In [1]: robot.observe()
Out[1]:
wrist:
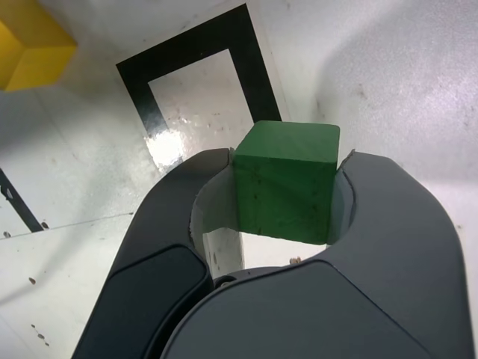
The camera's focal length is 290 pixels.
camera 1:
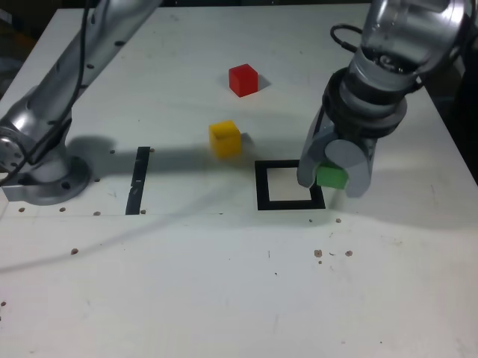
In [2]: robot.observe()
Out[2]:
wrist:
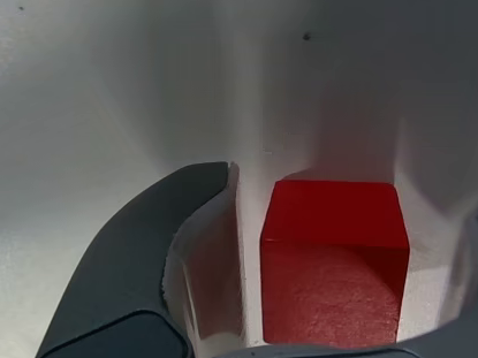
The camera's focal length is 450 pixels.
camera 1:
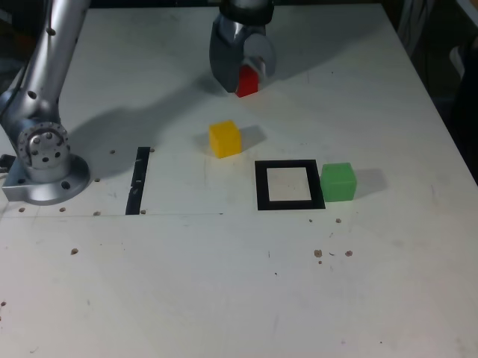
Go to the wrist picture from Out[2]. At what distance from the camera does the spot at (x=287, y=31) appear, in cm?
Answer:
13.5 cm
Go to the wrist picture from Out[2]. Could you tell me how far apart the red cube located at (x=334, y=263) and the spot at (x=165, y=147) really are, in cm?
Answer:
7.7 cm
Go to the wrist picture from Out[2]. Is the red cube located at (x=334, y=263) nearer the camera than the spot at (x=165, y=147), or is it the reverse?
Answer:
the red cube located at (x=334, y=263)
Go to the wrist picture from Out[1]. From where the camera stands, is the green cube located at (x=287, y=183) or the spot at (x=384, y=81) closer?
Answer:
the green cube located at (x=287, y=183)
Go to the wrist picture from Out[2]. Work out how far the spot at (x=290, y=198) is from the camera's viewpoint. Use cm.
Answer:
13.9 cm
